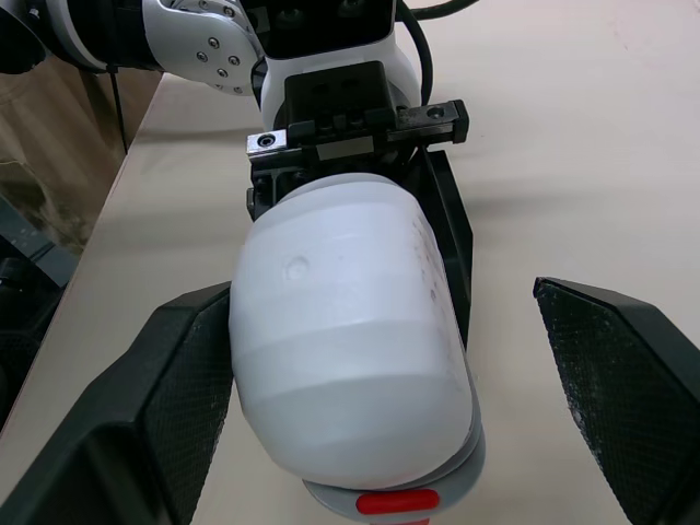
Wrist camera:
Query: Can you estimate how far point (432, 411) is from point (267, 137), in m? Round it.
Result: 0.12 metres
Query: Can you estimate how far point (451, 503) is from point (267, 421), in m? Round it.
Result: 0.04 metres
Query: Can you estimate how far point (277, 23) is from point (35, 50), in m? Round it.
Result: 0.19 metres
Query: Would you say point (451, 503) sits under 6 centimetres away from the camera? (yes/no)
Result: no
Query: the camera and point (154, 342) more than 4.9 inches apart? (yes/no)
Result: no
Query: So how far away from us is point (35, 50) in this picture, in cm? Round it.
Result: 24 centimetres
